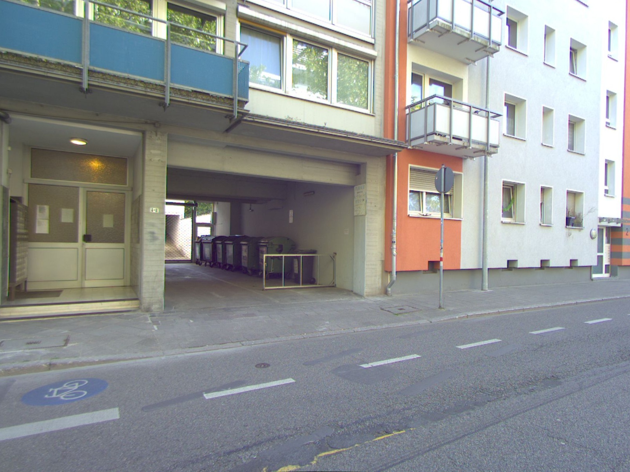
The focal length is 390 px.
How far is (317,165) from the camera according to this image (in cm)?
999

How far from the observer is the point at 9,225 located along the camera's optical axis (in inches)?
283

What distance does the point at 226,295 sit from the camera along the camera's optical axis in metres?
8.98

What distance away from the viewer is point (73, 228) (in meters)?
9.03

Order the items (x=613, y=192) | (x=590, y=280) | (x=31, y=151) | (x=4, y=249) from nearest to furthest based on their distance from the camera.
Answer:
(x=4, y=249)
(x=31, y=151)
(x=590, y=280)
(x=613, y=192)

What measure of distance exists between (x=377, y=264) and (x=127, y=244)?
20.6 ft

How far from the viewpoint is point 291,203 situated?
46.5ft

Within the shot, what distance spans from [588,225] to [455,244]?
7697 mm

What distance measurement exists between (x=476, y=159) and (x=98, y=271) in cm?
1088

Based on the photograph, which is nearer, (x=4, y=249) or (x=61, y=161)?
(x=4, y=249)

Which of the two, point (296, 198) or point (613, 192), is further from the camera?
point (613, 192)

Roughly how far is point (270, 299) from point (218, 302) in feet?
3.91

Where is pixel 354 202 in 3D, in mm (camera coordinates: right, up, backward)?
(1060, 870, -10385)

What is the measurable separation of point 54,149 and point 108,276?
299 cm

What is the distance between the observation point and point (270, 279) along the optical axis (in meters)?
12.3

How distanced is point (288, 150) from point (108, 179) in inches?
172

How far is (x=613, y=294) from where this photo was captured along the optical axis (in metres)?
11.6

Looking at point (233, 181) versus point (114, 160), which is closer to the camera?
point (114, 160)

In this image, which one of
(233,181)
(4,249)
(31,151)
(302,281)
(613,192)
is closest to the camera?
(4,249)

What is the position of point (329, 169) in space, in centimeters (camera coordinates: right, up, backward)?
(39, 168, -1018)

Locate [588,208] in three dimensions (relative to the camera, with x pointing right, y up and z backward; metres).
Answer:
(10.84, 1.05, -15.13)

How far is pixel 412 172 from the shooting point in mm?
11053

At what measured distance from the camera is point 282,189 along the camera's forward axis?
14541mm
